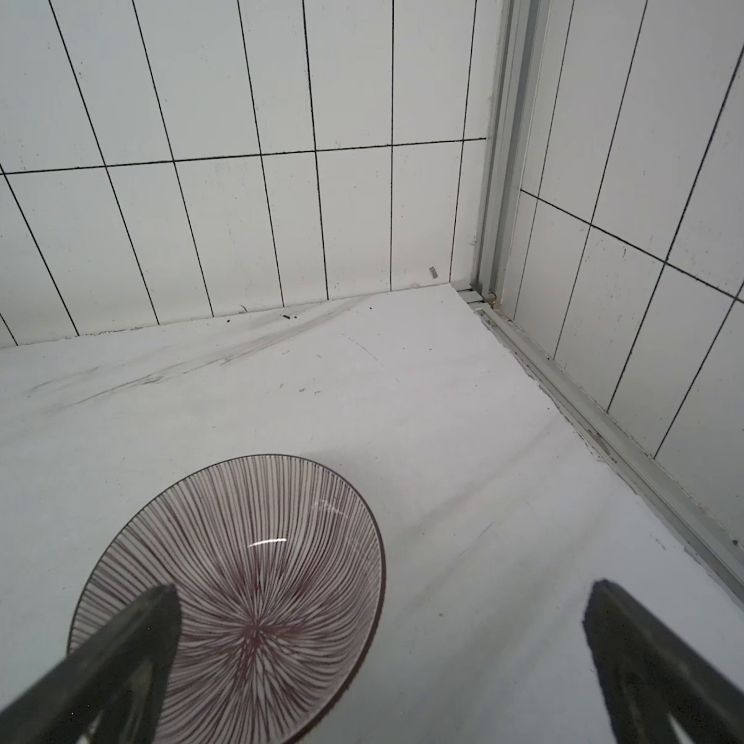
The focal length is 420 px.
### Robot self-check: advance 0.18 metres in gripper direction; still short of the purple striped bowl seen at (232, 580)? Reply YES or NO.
NO

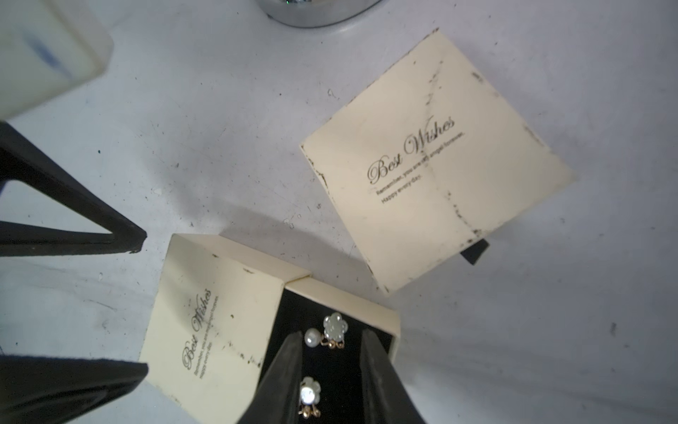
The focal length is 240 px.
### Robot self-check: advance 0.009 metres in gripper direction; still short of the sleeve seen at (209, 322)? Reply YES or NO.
YES

